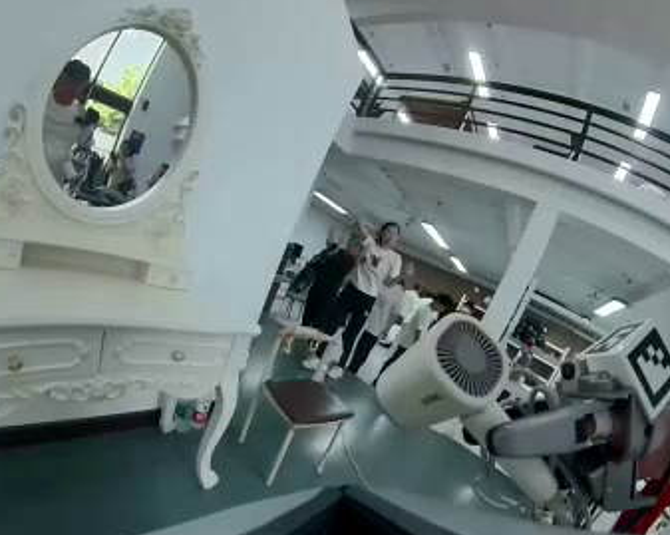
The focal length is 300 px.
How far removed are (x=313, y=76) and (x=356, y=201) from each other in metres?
3.64

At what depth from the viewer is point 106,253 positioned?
0.81 m

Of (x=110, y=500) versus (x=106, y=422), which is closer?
(x=110, y=500)

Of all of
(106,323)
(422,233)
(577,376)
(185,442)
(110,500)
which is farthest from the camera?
(422,233)

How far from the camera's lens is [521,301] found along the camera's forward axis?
2450 millimetres

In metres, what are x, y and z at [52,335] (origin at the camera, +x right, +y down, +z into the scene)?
(-0.619, 0.109, 0.503)

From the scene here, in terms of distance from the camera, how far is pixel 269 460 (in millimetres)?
1324

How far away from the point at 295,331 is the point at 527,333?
7.175ft

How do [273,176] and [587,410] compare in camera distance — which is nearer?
[587,410]

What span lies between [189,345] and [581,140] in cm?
371.0

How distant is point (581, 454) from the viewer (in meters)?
0.17

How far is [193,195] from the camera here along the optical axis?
1118 mm

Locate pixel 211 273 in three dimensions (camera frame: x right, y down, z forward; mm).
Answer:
(-544, 11, 1292)

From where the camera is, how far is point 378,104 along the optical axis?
3943 mm

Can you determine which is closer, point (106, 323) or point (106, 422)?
point (106, 323)

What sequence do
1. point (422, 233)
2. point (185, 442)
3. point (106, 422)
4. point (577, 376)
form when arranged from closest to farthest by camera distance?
point (577, 376), point (106, 422), point (185, 442), point (422, 233)

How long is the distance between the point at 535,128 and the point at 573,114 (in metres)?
0.42

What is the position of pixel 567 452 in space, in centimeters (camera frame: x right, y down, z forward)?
(18.4, 13.1, 16.8)

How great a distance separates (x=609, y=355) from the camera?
19.0 centimetres

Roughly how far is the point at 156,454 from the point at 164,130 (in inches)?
52.24

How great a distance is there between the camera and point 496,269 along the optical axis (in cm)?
451.7

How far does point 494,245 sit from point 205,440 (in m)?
4.67

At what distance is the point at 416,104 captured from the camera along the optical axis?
3.67 m
